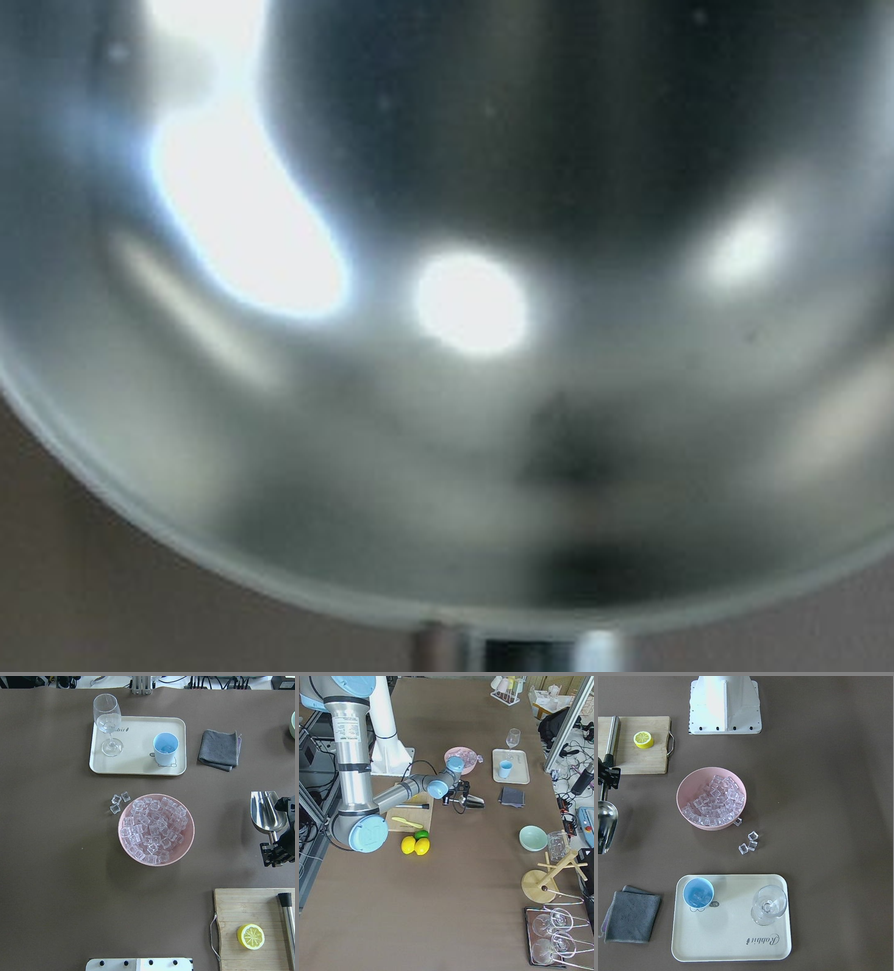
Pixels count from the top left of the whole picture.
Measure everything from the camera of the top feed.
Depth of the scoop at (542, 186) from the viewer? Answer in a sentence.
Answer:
The scene depth at the scoop at (542, 186) is 136 mm.
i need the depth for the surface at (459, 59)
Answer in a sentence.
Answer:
In this image, the depth of the surface at (459, 59) is roughly 137 mm.
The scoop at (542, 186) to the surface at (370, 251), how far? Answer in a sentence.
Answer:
From the scoop at (542, 186) to the surface at (370, 251) it is 19 mm.
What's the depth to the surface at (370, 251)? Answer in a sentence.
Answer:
The z-distance from the camera to the surface at (370, 251) is 133 mm.
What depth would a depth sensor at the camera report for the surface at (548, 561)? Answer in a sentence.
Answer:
The z-distance from the camera to the surface at (548, 561) is 114 mm.
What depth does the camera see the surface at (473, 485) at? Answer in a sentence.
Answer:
The surface at (473, 485) is at a depth of 122 mm.
